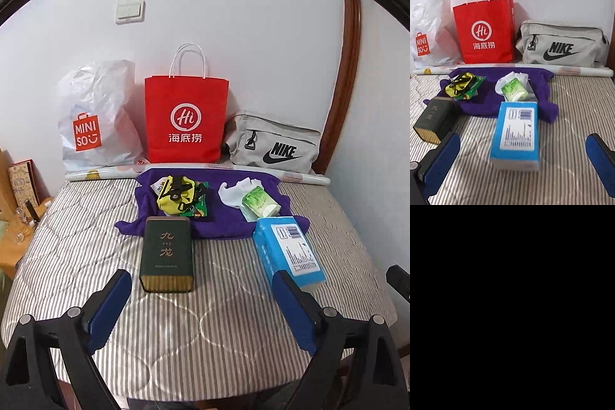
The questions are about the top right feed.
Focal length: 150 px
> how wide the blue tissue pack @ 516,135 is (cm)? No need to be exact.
9 centimeters
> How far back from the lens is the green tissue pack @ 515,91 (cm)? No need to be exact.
42 centimeters
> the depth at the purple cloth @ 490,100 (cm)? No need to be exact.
46 centimeters
